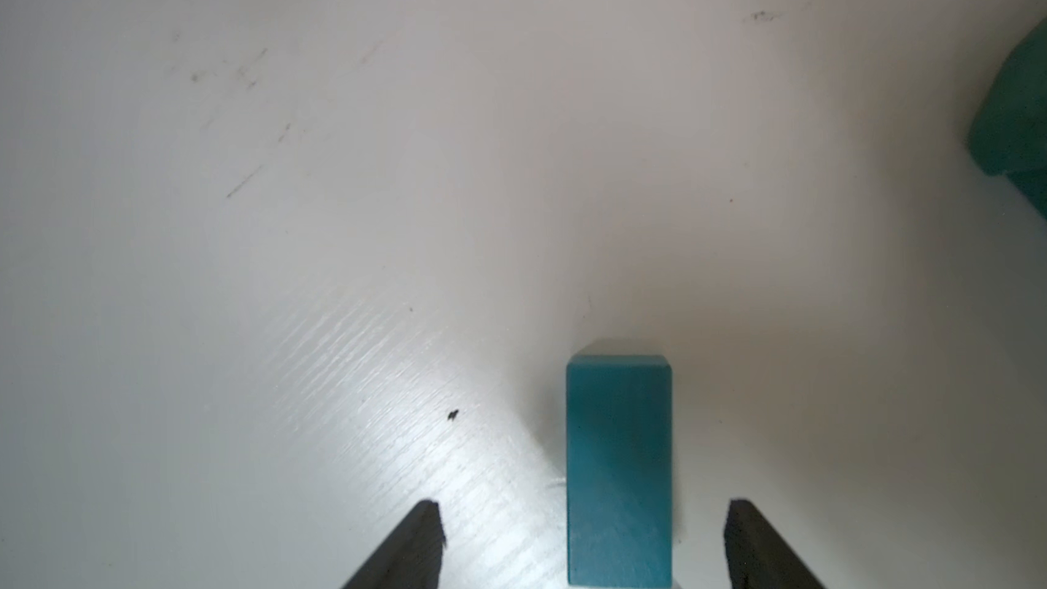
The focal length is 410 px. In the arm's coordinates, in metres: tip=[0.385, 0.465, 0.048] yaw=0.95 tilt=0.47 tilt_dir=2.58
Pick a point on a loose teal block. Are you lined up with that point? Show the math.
Loose teal block: pixel (619, 474)
Spot straight below the gripper: (577, 503)
Offset right in the image ~ 0.011 m
Offset up in the image ~ 0.008 m
Image right, in the arm's axes = (cos(yaw), sin(yaw)) = (cos(0.95), sin(0.95)) = (0.582, 0.813)
Image up, in the arm's axes = (-sin(yaw), cos(yaw)) = (-0.813, 0.582)
Move = offset right * image right + offset up * image up = 0.011 * (0.582, 0.813) + 0.008 * (-0.813, 0.582) = (0.000, 0.014) m
New position = tip + move = (0.385, 0.465) + (0.000, 0.014) = (0.385, 0.479) m
Length of the move = sqrt(0.000**2 + 0.014**2) = 0.014 m
Lined up (within 0.02 m)? 0.014 < 0.02, so yes
